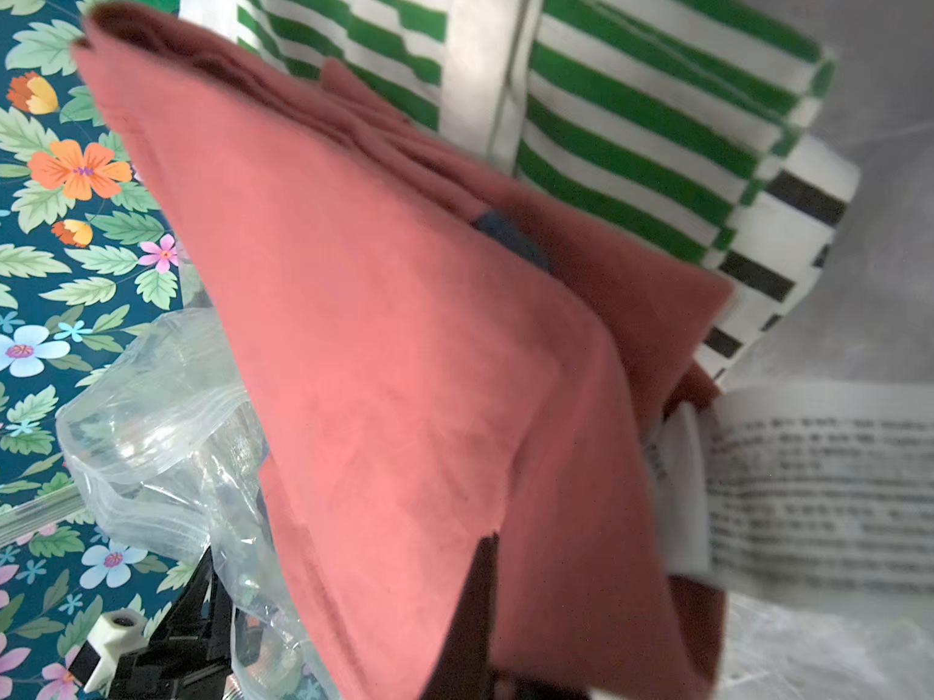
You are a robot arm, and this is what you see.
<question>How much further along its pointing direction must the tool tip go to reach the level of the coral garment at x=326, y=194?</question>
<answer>2.9 centimeters</answer>
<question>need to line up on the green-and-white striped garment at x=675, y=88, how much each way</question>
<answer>Right: 3.2 centimeters and up: 9.1 centimeters</answer>
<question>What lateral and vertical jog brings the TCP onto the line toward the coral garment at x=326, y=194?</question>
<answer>Left: 3.6 centimeters and up: 7.3 centimeters</answer>
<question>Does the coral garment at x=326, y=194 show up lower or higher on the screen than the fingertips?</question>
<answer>Higher</answer>
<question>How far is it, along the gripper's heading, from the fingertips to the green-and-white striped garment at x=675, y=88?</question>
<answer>1.9 centimeters</answer>
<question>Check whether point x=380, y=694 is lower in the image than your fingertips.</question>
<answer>Yes</answer>
